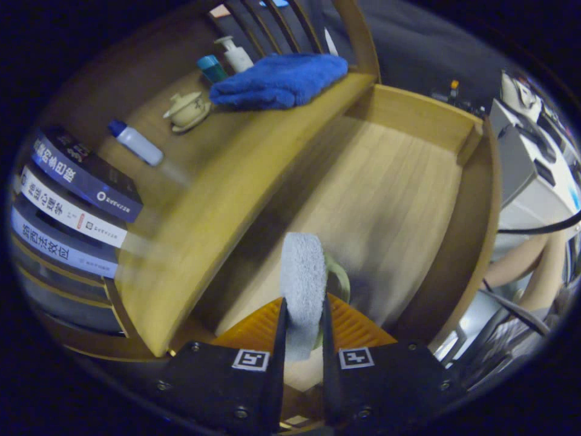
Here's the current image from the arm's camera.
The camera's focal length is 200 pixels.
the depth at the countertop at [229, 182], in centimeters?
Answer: The z-distance from the camera to the countertop at [229, 182] is 17.8 cm.
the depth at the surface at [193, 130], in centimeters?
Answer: The z-distance from the camera to the surface at [193, 130] is 27.6 cm.
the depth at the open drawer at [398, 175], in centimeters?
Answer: The z-distance from the camera to the open drawer at [398, 175] is 26.3 cm.
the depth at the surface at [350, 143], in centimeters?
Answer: The z-distance from the camera to the surface at [350, 143] is 31.3 cm.
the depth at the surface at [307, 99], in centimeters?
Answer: The z-distance from the camera to the surface at [307, 99] is 19.1 cm.
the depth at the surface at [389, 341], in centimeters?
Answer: The z-distance from the camera to the surface at [389, 341] is 6.7 cm.
